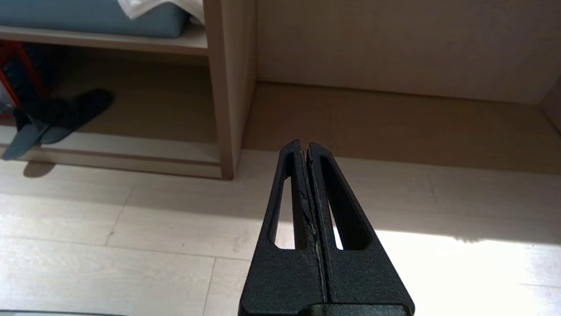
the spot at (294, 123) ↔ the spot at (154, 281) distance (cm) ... 68.1
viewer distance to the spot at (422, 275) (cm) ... 80.7
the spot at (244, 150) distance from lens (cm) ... 107.2
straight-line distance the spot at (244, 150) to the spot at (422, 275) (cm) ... 63.8
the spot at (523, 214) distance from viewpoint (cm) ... 94.7
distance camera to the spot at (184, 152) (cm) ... 95.4
